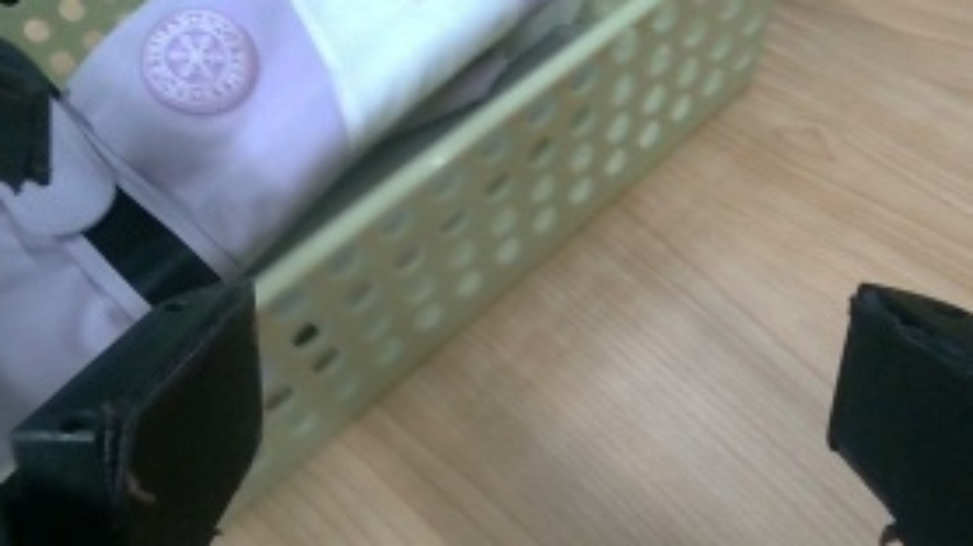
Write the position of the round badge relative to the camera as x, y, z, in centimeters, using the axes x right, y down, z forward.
[-7.4, -6.6, 20.5]
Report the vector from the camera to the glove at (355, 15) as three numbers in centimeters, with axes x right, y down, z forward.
[-3.2, -7.6, 20.8]
